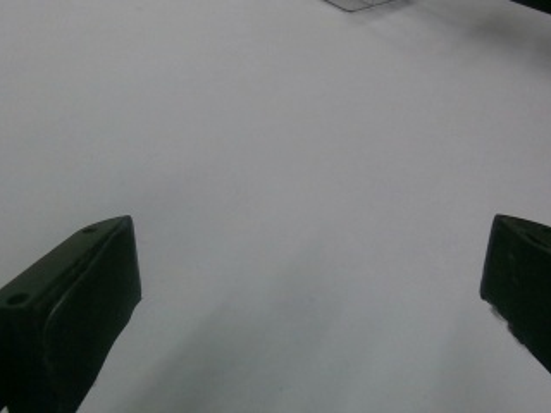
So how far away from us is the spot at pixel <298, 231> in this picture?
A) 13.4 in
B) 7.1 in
B) 7.1 in

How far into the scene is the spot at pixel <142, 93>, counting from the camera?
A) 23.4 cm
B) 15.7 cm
A) 23.4 cm

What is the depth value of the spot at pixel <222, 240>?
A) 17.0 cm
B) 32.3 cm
A) 17.0 cm

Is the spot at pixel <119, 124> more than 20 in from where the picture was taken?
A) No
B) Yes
A) No

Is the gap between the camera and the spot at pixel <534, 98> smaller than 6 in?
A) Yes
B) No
B) No

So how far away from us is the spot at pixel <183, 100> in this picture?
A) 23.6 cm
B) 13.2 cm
A) 23.6 cm

